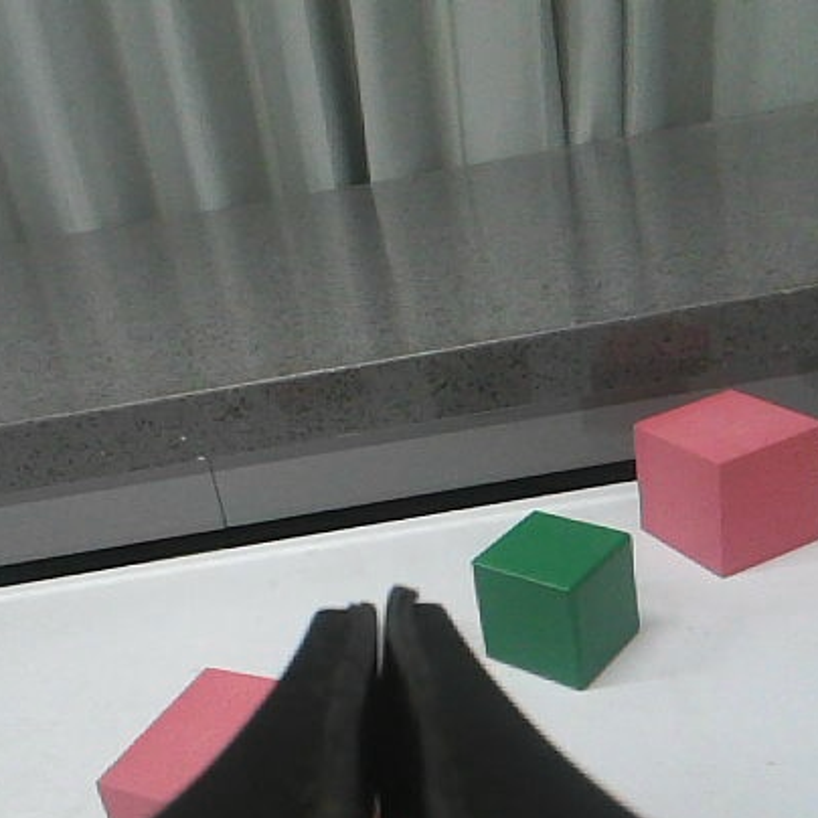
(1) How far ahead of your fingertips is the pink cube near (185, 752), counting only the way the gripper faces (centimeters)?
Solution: 16.5 centimeters
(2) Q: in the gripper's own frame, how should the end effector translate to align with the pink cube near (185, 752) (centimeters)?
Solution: 5.8 centimeters to the left, 13.0 centimeters down
